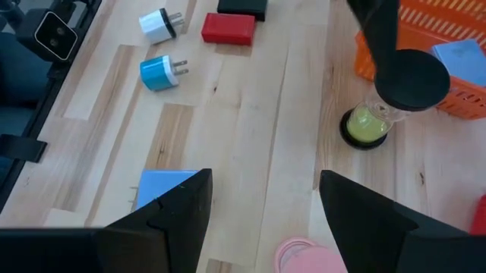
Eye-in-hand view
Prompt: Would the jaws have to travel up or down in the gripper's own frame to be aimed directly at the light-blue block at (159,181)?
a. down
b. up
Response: a

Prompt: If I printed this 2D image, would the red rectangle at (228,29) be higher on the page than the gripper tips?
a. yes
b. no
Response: a

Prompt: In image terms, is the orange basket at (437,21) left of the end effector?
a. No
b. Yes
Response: a

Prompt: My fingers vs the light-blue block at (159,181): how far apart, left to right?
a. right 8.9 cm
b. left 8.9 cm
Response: b

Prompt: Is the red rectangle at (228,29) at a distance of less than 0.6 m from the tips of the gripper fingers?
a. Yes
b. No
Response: a

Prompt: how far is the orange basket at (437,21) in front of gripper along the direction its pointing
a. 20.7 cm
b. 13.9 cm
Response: a

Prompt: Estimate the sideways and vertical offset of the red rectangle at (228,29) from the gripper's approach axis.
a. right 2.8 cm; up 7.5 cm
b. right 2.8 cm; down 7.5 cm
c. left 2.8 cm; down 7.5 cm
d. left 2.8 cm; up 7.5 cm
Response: d

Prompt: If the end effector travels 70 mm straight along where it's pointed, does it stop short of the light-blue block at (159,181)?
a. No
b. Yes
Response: b

